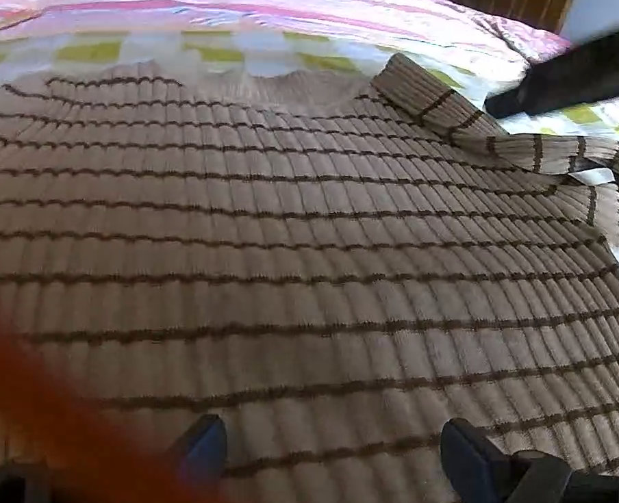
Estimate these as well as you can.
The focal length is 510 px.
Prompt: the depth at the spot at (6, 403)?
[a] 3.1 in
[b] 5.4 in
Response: [b]

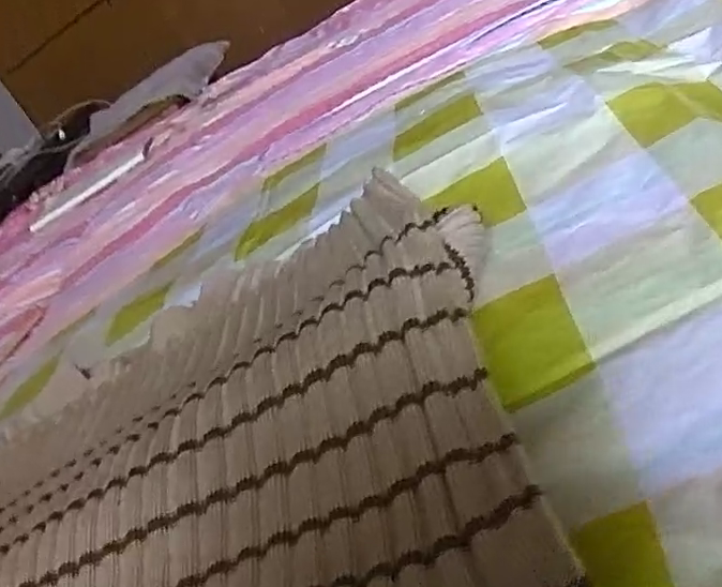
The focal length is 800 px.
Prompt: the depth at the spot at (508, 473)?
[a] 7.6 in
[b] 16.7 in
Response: [a]

